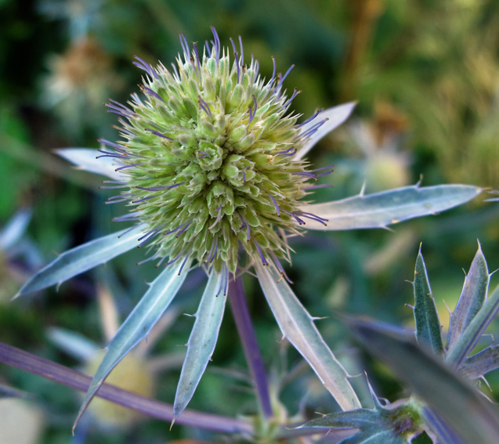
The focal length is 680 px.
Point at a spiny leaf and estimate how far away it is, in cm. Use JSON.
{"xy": [389, 207], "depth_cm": 5.4}
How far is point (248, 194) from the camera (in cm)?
5.3
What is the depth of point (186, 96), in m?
0.053
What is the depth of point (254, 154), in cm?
5.2
